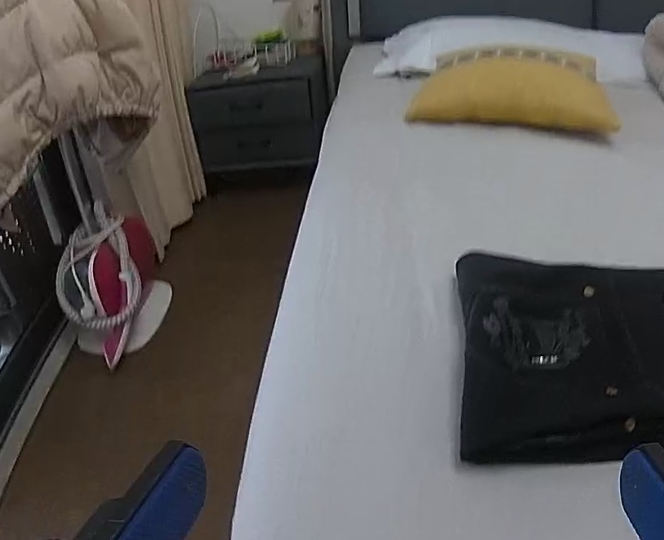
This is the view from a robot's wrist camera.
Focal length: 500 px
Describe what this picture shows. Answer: A bedroom with a folded dark garment and pillows on a white-sheeted bed, a grey nightstand beside it, a puffy beige jacket hanging at the left, and two blue gripper tips at the bottom of the view.
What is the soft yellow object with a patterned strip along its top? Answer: A pillow
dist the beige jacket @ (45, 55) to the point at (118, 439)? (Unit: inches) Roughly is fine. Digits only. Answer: 35
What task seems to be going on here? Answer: Folding clothes
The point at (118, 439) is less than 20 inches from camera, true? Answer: no
